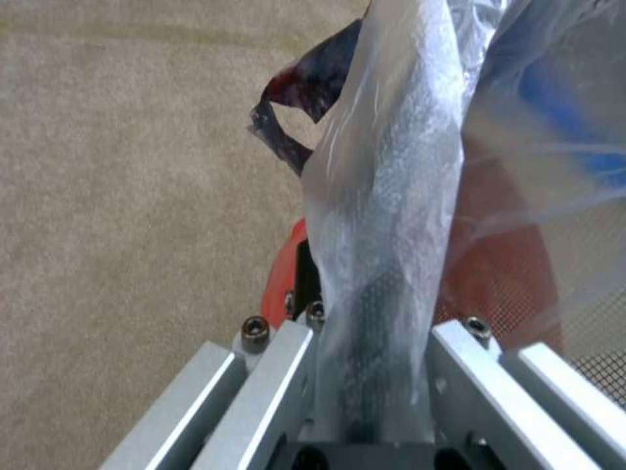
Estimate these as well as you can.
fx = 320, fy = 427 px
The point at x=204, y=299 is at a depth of 0.441 m.
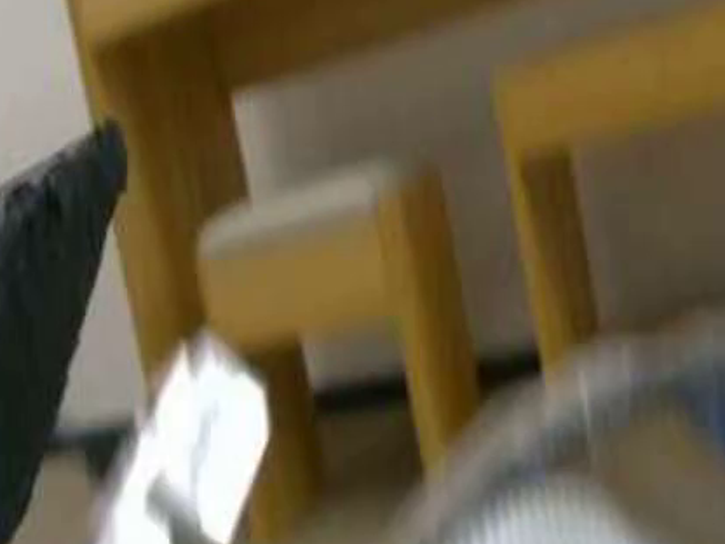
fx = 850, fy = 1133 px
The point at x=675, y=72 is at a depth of 1.076 m.
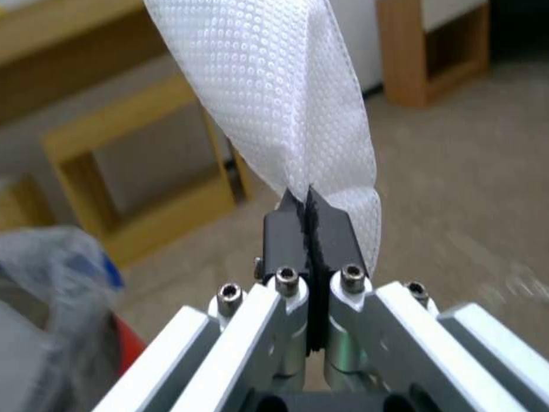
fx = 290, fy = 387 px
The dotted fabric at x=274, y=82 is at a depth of 0.135 m.
